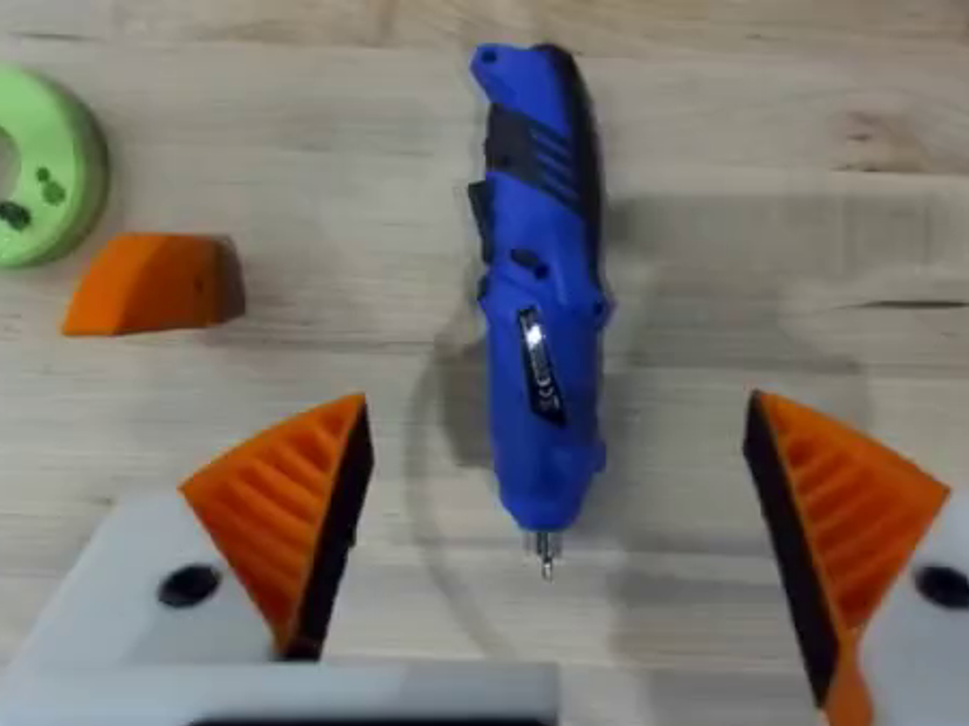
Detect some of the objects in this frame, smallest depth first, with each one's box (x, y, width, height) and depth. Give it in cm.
orange plastic piece: [62, 234, 164, 101], 28.9 cm
blue electric screwdriver: [468, 45, 144, 535], 31.6 cm

